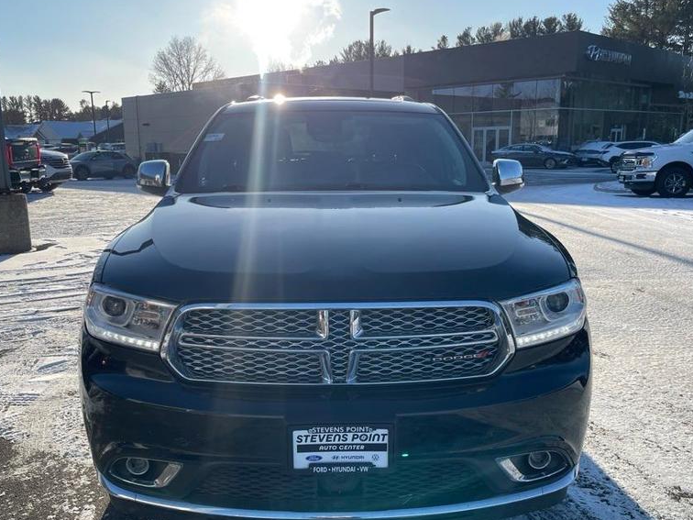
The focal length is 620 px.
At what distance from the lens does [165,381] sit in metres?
2.01

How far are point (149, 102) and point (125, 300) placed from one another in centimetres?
4725

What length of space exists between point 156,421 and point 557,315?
4.61ft

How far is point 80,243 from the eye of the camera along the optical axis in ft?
30.3

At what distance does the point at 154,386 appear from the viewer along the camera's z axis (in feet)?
6.54

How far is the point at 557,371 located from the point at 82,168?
30.9 meters

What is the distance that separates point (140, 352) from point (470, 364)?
1104mm

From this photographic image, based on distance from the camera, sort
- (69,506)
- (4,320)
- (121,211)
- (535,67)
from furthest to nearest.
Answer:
(535,67)
(121,211)
(4,320)
(69,506)

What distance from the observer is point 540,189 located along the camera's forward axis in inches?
772

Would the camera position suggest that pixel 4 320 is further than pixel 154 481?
Yes

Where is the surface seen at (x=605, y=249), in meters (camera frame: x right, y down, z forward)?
(3.51, -0.13, 8.39)

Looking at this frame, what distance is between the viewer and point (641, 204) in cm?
1415

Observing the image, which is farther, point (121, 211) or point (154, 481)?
point (121, 211)

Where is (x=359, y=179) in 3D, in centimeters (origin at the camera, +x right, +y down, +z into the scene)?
(7, -44, 341)

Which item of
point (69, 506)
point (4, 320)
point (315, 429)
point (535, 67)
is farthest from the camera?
point (535, 67)

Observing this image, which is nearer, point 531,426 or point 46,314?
point 531,426

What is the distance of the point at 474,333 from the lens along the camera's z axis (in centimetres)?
204

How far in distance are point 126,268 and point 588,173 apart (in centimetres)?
3024

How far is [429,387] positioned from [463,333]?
0.69 feet

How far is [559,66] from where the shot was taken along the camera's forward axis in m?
37.9

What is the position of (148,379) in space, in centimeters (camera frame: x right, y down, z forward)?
(-65, 39, 202)

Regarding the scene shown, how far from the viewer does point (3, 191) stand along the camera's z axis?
324 inches

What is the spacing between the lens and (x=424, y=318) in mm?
2024
